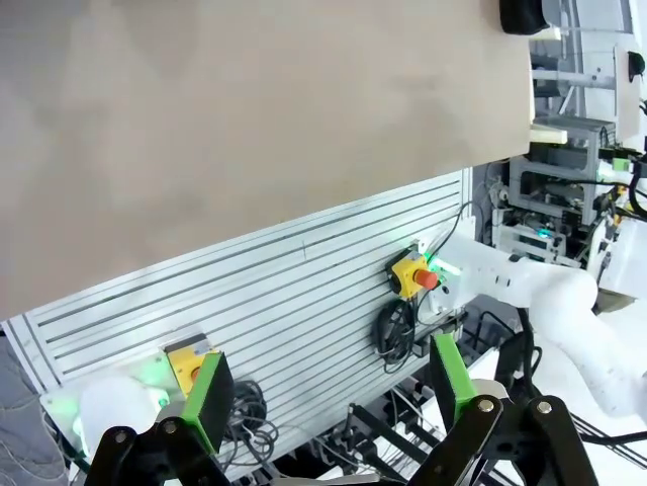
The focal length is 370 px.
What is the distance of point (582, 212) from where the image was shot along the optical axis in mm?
1997

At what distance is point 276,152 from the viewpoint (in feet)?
1.400

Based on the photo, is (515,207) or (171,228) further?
(515,207)

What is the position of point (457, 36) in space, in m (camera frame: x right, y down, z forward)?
(0.234, -0.380, 0.553)

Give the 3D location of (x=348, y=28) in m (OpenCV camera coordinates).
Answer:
(0.029, -0.293, 0.427)

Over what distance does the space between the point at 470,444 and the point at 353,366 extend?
0.802 meters

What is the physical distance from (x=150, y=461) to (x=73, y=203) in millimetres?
312

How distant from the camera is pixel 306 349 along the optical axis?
745 mm

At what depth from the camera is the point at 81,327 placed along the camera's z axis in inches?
18.04

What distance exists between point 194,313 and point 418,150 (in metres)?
0.450

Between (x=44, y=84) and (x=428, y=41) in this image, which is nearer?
(x=44, y=84)

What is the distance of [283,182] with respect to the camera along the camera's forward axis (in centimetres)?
44.4

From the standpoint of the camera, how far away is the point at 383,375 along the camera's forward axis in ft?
3.047

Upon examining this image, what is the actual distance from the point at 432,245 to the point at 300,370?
43.4 cm

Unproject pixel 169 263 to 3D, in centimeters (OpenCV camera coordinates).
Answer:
(-23.9, 2.1, 52.3)

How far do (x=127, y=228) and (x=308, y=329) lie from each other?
0.459 metres

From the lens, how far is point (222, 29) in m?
0.339

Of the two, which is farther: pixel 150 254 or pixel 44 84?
pixel 150 254

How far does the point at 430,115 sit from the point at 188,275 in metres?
0.468

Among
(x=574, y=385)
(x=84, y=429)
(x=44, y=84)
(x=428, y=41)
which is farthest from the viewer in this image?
(x=574, y=385)

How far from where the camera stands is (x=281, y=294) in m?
0.664

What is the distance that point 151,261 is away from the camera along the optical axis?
0.372 m

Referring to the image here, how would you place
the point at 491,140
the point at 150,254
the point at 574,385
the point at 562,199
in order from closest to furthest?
the point at 150,254
the point at 491,140
the point at 562,199
the point at 574,385
